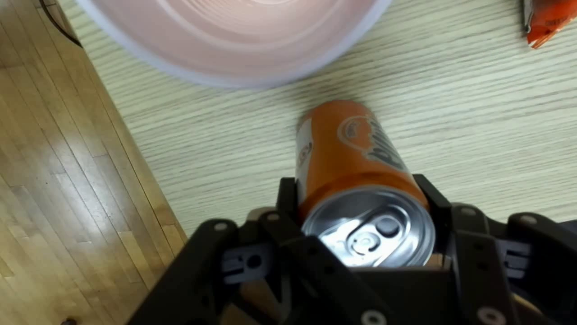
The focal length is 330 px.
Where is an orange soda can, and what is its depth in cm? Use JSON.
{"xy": [346, 144], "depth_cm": 14.7}
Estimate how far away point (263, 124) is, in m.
0.225
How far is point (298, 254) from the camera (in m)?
0.095
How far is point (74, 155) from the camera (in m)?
1.112
